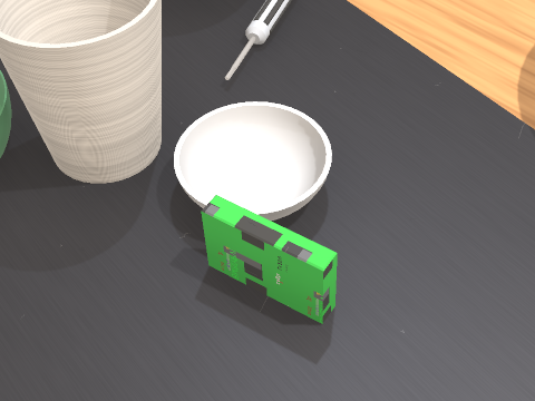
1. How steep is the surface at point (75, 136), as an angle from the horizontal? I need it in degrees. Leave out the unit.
83
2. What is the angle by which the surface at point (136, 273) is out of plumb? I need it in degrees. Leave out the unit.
90
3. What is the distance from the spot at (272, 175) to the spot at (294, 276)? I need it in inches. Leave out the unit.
3.6
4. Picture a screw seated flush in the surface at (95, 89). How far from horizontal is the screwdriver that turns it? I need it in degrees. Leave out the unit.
7
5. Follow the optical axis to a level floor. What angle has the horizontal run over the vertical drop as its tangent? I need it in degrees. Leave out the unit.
42
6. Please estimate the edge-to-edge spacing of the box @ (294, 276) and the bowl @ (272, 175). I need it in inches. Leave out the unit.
0.2
